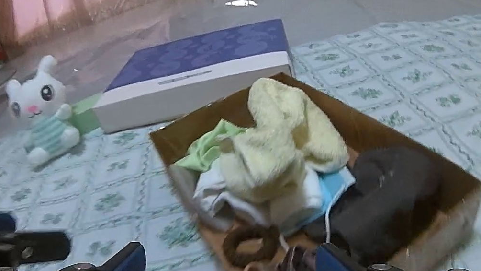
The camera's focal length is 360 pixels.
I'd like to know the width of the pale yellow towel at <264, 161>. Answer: 12.8 cm
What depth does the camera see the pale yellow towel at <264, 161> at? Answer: 30.2 cm
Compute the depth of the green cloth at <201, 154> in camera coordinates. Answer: 42.9 cm
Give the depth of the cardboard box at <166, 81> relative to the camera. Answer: 60.8 cm
